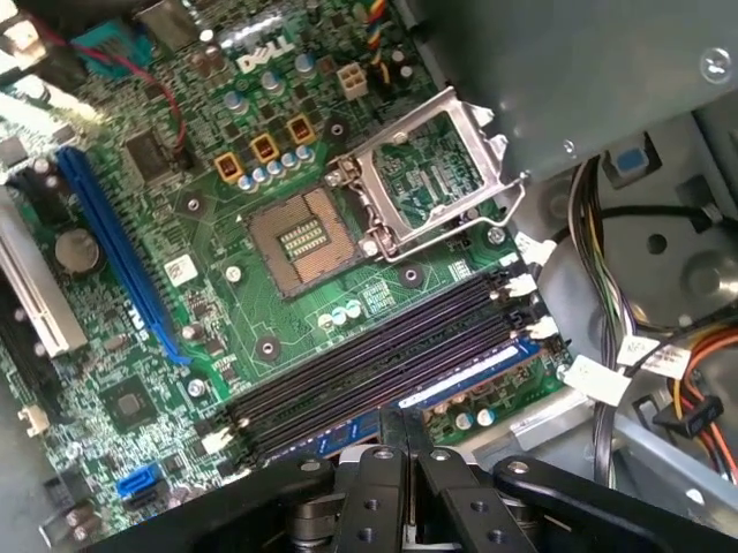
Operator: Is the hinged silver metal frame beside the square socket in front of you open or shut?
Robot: Open, swung back
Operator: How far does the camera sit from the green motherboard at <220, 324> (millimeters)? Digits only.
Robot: 214
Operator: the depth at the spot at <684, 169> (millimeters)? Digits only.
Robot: 219
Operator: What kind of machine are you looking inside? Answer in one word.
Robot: Computer
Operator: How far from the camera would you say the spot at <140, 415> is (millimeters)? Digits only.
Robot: 216
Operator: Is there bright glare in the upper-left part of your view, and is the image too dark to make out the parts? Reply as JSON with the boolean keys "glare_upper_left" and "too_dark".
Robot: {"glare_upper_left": true, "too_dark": false}
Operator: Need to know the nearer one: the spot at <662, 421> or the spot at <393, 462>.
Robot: spot at <393, 462>
